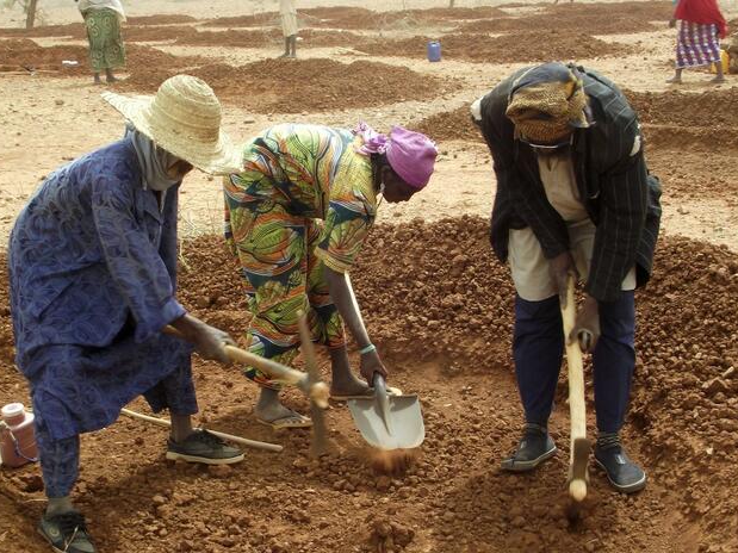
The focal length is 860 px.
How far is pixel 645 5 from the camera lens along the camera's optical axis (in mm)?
21674

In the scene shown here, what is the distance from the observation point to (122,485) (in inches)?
119

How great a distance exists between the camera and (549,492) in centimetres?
297

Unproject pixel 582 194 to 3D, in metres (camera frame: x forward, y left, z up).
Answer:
(2.55, -0.63, 0.24)

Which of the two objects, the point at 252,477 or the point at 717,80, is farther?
the point at 717,80

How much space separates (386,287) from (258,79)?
7.54m

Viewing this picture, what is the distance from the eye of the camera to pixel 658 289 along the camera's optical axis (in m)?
3.90

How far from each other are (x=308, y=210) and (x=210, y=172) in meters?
0.71

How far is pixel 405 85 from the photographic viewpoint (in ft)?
34.8

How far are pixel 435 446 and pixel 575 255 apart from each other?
1.00 meters

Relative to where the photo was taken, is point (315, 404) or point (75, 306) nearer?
point (75, 306)

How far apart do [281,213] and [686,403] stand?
167 cm

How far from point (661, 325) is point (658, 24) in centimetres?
1600

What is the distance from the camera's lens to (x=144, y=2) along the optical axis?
31943mm

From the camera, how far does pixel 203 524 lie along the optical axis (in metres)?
2.83

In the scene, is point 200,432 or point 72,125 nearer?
point 200,432

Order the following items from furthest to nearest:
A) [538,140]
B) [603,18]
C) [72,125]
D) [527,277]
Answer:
[603,18] > [72,125] > [527,277] > [538,140]

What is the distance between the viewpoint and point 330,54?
1494 centimetres

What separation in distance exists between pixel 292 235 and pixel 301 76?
840cm

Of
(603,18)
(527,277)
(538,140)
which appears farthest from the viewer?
(603,18)

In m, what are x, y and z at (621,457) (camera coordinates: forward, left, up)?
(2.96, -0.86, -0.62)

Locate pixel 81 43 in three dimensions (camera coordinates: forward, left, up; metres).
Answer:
(17.30, 5.77, 4.68)

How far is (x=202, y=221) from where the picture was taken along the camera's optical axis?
556 cm
